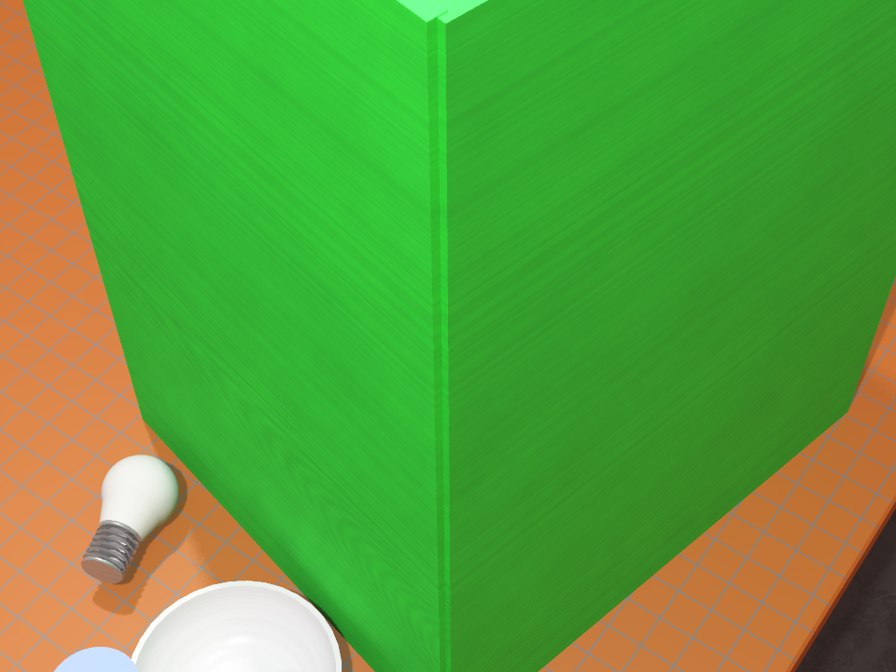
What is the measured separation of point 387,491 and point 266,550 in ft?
0.77

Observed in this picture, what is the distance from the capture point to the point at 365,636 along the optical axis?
2.513ft

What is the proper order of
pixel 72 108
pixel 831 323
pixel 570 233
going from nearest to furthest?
pixel 570 233 → pixel 72 108 → pixel 831 323

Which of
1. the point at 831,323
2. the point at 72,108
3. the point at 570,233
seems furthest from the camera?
the point at 831,323

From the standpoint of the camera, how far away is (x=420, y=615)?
2.213 ft

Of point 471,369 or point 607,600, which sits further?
point 607,600

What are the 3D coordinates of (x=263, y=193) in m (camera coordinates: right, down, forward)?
(-0.070, -0.054, 0.551)

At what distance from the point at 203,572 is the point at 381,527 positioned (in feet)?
0.70

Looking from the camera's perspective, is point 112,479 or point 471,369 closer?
point 471,369

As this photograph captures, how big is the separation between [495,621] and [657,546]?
14.1 centimetres

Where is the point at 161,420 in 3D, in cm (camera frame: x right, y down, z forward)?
(-17.1, 5.1, 86.2)

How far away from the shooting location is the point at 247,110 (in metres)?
0.52

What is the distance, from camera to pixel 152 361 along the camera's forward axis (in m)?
0.81

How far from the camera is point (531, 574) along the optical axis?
69.3 centimetres

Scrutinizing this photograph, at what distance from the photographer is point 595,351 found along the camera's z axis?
590mm

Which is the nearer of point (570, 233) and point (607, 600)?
point (570, 233)

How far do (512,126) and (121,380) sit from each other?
0.53 m

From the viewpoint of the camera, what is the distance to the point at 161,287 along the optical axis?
71.9cm

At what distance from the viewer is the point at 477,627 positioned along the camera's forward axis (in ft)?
2.25

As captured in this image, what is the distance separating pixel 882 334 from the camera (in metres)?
0.94

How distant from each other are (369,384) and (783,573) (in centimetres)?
36.0

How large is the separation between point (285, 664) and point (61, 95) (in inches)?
12.81

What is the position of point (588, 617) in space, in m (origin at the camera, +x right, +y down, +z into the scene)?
(0.077, 0.155, 0.792)
